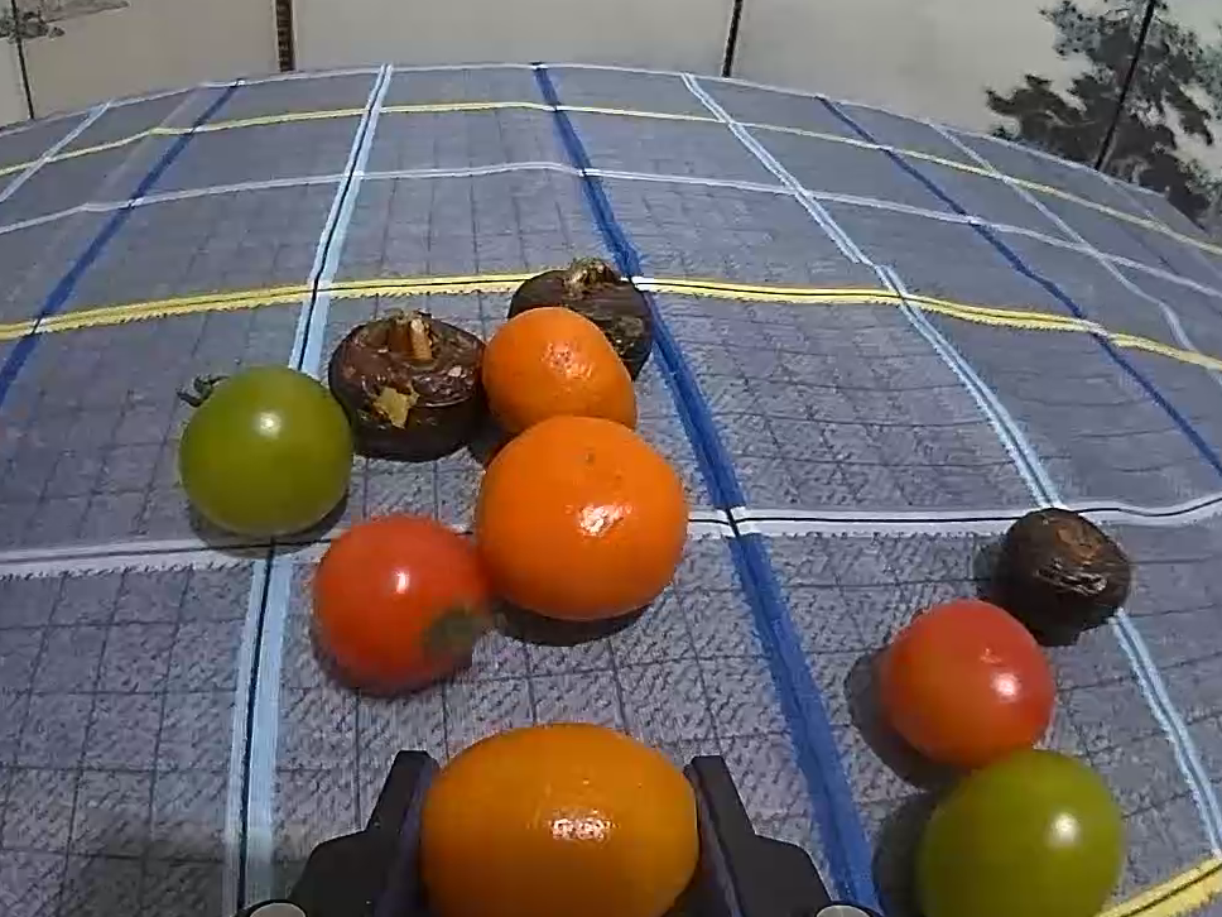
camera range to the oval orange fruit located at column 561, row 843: 9.4 cm
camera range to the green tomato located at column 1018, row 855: 9.6 cm
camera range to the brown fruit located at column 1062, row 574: 15.1 cm
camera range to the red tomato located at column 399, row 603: 12.5 cm
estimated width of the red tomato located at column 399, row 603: 3.1 cm
